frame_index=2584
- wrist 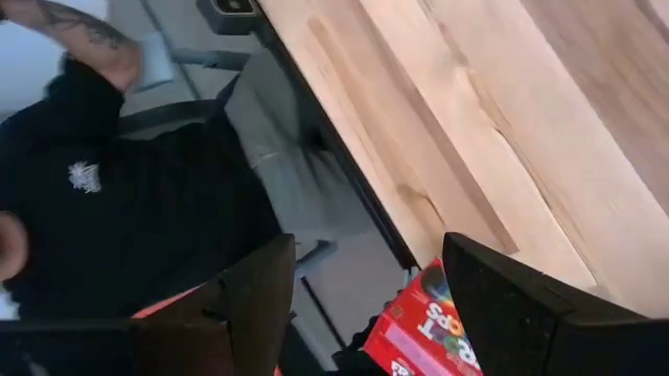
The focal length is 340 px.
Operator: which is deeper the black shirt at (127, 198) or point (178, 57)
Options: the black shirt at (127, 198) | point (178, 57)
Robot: point (178, 57)
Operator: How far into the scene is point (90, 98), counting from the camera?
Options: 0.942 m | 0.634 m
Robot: 0.634 m
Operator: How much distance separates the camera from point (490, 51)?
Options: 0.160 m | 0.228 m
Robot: 0.228 m
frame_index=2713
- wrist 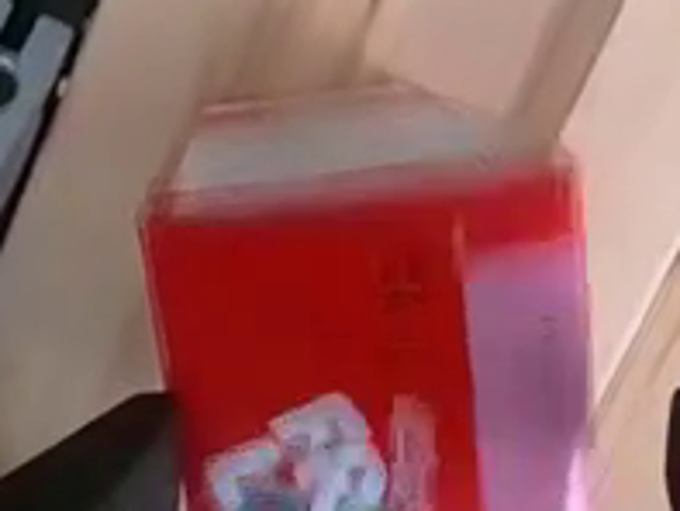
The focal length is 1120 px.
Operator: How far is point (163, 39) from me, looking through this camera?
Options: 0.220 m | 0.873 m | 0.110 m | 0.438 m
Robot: 0.220 m
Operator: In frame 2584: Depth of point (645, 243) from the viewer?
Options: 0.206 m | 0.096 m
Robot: 0.206 m
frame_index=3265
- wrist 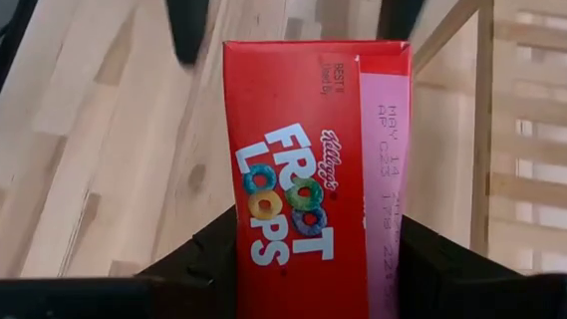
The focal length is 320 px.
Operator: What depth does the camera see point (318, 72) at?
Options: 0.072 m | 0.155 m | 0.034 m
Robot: 0.072 m
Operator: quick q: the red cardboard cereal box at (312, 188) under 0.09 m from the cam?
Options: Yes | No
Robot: Yes
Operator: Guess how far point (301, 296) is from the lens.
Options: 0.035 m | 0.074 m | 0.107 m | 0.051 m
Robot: 0.074 m
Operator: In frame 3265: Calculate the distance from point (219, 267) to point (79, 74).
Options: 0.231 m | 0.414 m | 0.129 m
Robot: 0.414 m
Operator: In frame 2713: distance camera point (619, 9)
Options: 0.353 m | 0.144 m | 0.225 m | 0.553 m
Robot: 0.225 m
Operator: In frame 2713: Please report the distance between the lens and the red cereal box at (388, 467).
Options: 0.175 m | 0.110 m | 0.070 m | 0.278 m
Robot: 0.110 m
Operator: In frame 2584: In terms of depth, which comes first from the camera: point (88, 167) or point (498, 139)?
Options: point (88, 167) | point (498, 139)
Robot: point (498, 139)
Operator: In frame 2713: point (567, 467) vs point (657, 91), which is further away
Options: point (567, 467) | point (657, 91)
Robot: point (657, 91)
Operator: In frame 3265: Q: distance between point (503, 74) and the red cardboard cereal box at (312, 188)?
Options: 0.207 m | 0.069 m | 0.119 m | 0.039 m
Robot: 0.207 m
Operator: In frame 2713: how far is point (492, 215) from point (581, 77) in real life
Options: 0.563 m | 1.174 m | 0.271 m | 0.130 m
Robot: 0.130 m
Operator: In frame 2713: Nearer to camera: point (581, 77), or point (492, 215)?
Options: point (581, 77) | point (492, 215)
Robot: point (492, 215)
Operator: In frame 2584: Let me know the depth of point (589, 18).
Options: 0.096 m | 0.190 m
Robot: 0.190 m
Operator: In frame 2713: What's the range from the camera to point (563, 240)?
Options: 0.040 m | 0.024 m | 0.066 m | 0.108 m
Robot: 0.108 m
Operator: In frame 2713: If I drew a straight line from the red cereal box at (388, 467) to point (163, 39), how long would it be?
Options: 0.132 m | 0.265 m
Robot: 0.132 m
